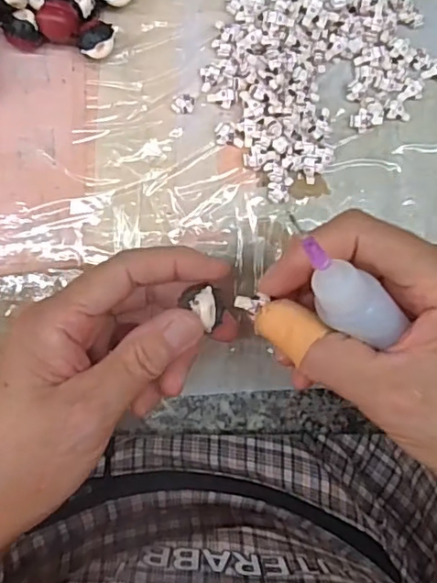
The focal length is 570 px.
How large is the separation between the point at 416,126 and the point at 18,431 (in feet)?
0.83

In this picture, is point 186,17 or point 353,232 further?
point 186,17

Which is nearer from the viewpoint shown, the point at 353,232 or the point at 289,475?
the point at 353,232

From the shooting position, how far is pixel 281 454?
1.214 feet

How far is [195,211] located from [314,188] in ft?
0.22

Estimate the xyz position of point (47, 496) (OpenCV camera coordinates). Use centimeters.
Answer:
(-6.3, 7.4, 21.6)

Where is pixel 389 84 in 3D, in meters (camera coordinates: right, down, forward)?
(0.095, -0.115, 0.305)

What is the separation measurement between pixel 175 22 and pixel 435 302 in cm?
20.2

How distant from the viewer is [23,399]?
0.21 meters

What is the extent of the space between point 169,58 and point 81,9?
0.05 m

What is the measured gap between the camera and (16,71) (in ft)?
0.93

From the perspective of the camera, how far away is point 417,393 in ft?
0.68

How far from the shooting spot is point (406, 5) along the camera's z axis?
0.995 ft

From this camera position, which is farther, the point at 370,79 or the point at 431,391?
the point at 370,79

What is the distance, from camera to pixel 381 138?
31.0 centimetres

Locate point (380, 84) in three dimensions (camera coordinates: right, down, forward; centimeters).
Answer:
(9.0, -11.5, 30.5)

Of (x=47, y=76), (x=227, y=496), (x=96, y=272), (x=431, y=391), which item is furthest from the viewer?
(x=227, y=496)

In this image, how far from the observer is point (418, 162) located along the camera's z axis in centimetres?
31.2

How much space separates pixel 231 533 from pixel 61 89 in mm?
232

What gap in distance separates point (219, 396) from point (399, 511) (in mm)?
182

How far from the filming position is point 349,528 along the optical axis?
0.36 meters

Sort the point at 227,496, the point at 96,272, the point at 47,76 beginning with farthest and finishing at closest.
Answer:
the point at 227,496
the point at 47,76
the point at 96,272

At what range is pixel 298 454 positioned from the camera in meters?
0.37
